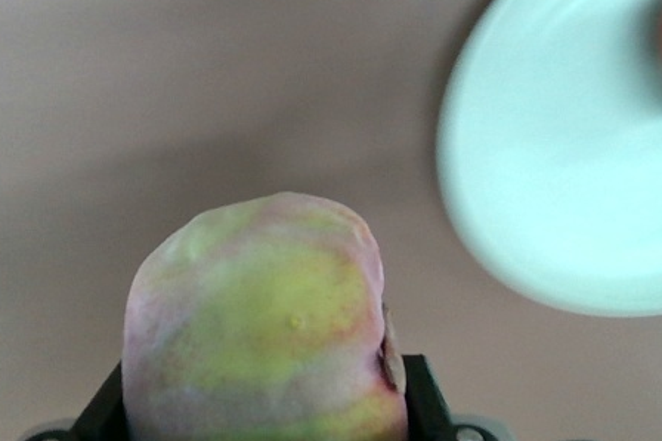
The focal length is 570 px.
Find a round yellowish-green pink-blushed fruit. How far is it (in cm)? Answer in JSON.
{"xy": [265, 367], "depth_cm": 10.3}
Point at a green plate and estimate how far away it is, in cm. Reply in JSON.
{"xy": [596, 193], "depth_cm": 30.3}
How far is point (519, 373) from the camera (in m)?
0.378
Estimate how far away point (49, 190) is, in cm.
32.3
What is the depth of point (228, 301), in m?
0.108
